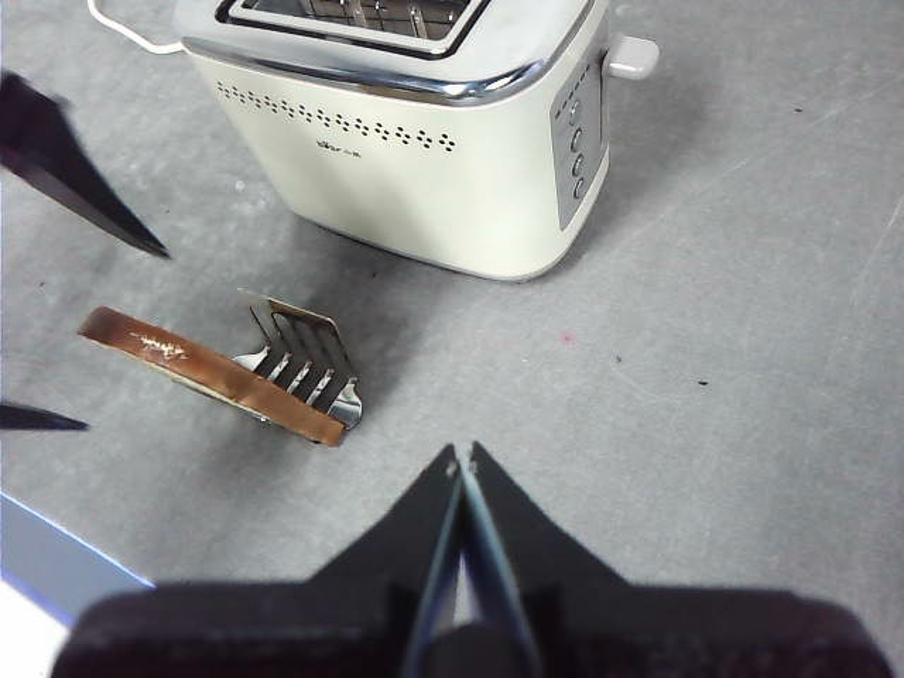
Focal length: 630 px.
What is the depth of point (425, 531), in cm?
9.2
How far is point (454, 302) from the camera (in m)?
0.464
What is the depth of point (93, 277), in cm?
54.1
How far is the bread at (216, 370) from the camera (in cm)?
30.7
